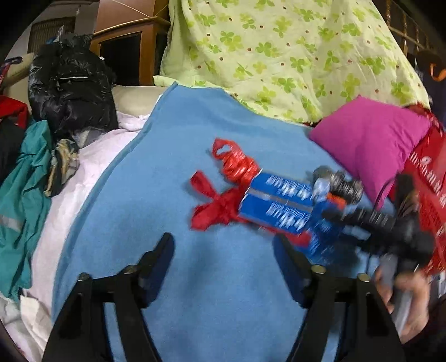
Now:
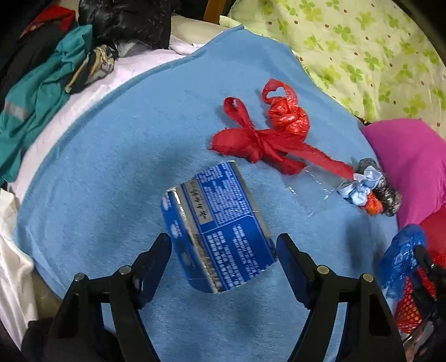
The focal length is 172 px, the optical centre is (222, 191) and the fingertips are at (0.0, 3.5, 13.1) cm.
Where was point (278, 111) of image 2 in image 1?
[230, 168]
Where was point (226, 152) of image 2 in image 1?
[205, 226]
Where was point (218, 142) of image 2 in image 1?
[196, 223]
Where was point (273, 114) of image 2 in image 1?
[227, 171]
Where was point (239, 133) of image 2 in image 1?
[210, 208]
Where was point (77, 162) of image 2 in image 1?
[89, 264]
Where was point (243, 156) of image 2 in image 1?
[218, 223]
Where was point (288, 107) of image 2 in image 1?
[237, 162]
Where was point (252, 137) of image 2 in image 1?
[219, 208]
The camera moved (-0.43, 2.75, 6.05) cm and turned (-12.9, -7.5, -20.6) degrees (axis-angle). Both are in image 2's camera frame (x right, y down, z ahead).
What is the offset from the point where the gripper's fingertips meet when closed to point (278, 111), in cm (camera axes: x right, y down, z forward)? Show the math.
Match in image 1: (230, 168)
Lens distortion: too large to triangulate
Estimated depth ≈ 23.0 cm
Right of the camera ≈ 8.4 cm
Down from the camera ≈ -12.2 cm
From the fingertips = (right, down, depth) - fingertips = (8.4, -12.2, 23.0) - (0.0, 3.5, 13.1) = (8.4, -15.7, 9.9) cm
Between the fingers? no
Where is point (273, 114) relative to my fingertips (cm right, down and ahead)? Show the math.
Match in image 1: (227, 171)
Lens distortion: too large to triangulate
Estimated depth ≈ 23.9 cm
Right of the camera ≈ 8.0 cm
Down from the camera ≈ -12.0 cm
From the fingertips = (right, down, depth) - fingertips = (8.0, -12.0, 23.9) - (0.0, 3.5, 13.1) = (8.0, -15.5, 10.8) cm
Between the fingers? no
